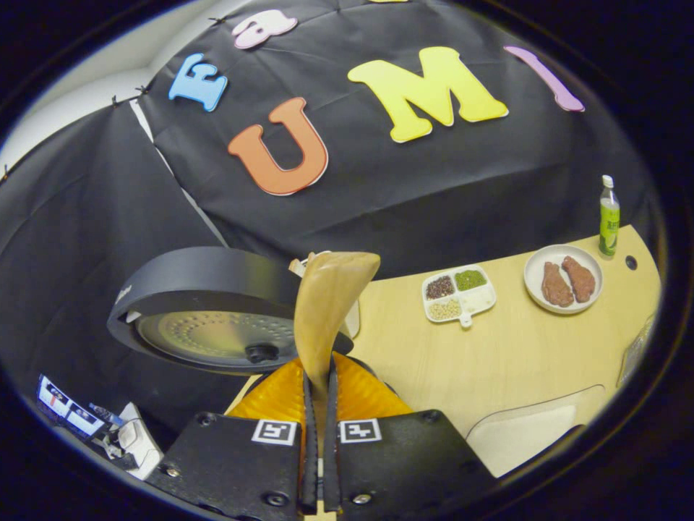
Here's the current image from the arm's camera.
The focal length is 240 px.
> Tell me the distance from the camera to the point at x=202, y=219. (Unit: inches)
~29.5 inches
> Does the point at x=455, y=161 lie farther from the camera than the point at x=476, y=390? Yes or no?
yes
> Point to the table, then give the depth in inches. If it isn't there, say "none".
x=502, y=354, 12.1 inches
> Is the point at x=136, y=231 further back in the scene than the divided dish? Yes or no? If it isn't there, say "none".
yes
